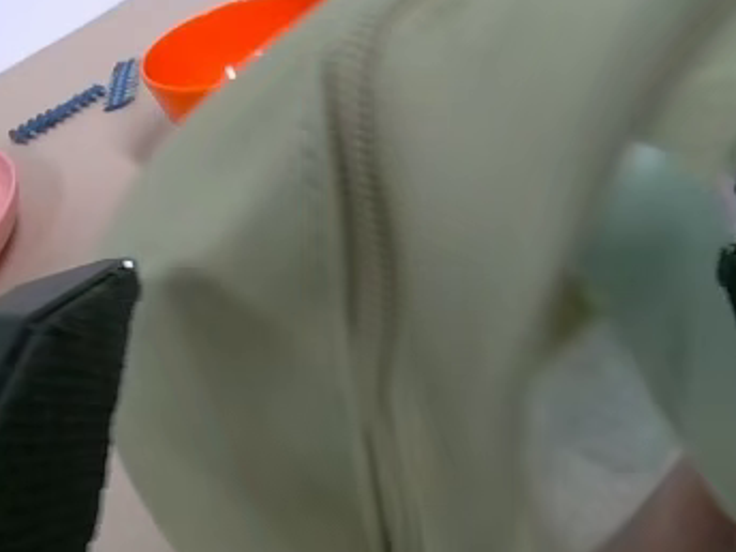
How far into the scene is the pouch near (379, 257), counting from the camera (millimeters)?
104
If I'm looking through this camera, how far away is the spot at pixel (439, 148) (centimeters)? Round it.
10
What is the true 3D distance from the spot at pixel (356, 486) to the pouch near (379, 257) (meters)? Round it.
0.04
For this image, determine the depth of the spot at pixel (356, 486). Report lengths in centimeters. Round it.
12
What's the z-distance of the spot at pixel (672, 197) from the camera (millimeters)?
106
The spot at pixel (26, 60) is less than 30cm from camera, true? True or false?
false
